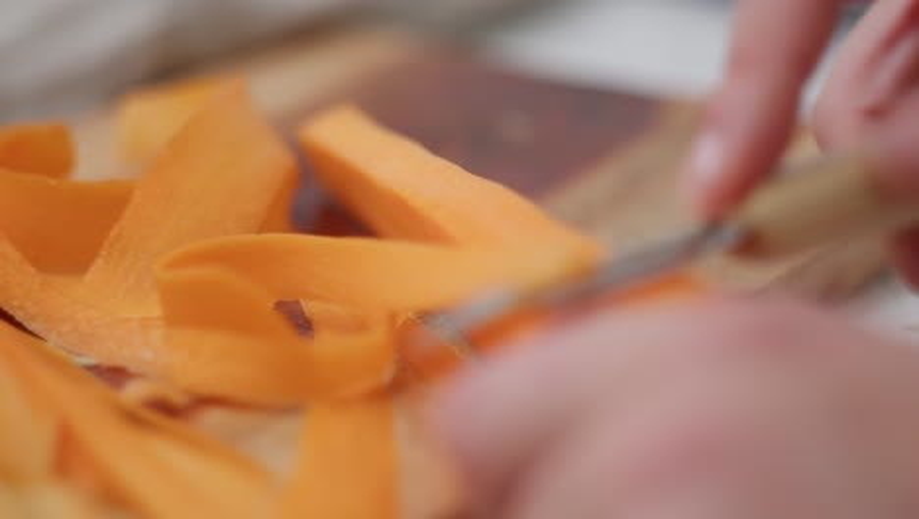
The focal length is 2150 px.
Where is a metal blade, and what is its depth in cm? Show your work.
Location: (588, 286)
Edge pixels: (434, 333), (745, 230)
Apparent size = sqrt((745 - 434)^2 + (333 - 230)^2) = 328 px
True size ≈ 6.4 cm
Distance from the camera = focal length * true size / apparent size = 2150 * 6.4 / 328 = 42.0 cm
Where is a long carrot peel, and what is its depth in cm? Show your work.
Location: (374, 270)
Edge pixels: (165, 262), (566, 274)
Apparent size = sqrt((566 - 165)^2 + (274 - 262)^2) = 401 px
True size ≈ 8.7 cm
Distance from the camera = focal length * true size / apparent size = 2150 * 8.7 / 401 = 46.6 cm
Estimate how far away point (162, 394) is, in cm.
48.1
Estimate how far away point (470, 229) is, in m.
0.473
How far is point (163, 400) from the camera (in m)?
0.482
